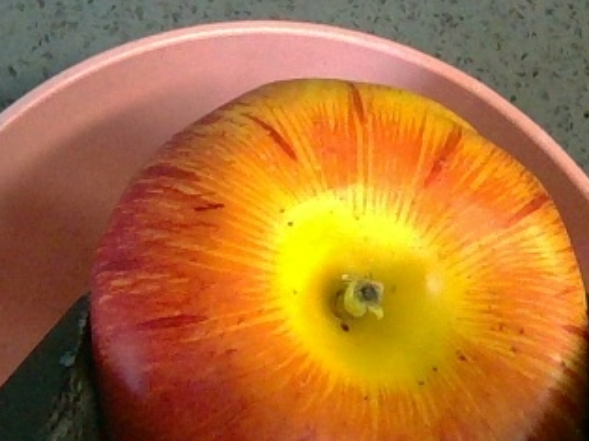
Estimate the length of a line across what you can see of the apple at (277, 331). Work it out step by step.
Physical size ~ 5.7 cm
Endpoints: (92, 331), (588, 331)
Apparent size = 588 - 92 = 496 px
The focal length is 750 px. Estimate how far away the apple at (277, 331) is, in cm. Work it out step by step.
Distance from the camera = focal length * physical size / apparent size = 750 * 5.7 / 496 = 8.6 cm
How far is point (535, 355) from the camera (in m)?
0.083
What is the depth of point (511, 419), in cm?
7.9
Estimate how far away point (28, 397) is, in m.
0.075
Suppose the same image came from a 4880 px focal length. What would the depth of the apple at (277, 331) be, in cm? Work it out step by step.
Distance from the camera = focal length * physical size / apparent size = 4880 * 5.7 / 496 = 56.1 cm
